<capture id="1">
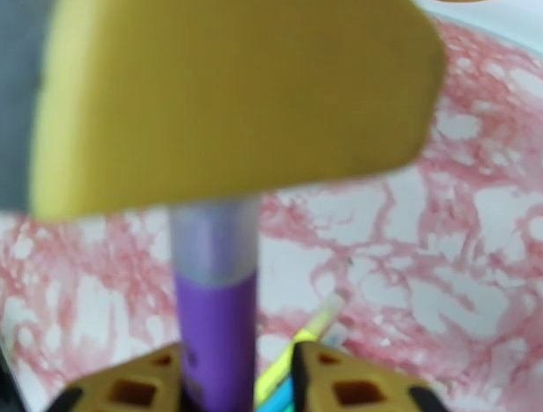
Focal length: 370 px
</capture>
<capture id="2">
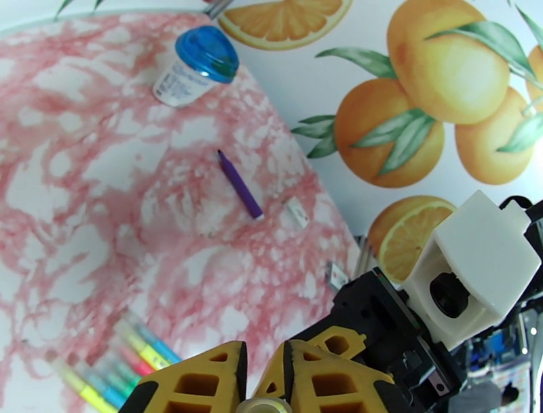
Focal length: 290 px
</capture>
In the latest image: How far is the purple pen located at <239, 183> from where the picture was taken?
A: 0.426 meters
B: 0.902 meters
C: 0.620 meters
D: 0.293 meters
A: 0.426 meters
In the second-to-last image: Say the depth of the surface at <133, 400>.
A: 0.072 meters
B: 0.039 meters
A: 0.072 meters
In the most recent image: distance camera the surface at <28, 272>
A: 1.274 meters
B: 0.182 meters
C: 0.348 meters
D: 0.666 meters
B: 0.182 meters
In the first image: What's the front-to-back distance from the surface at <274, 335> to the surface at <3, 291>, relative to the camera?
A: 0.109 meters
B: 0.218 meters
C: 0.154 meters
A: 0.109 meters
